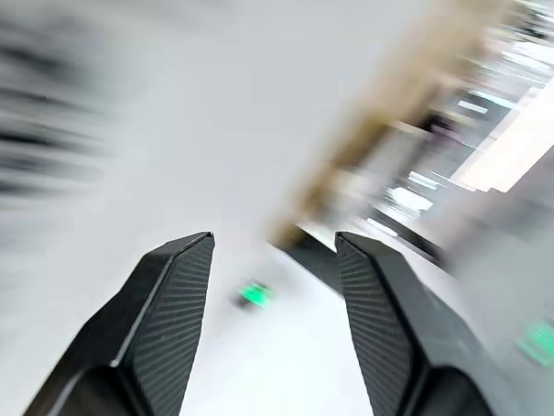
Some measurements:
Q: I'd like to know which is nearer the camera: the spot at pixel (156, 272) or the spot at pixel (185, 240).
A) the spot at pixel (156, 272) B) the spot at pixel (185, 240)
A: A
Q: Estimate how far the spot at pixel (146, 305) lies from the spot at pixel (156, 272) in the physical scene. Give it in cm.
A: 1.0 centimetres
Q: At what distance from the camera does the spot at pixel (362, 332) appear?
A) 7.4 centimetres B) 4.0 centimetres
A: A
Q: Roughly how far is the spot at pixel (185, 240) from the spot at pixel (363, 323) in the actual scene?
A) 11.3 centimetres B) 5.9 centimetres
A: B
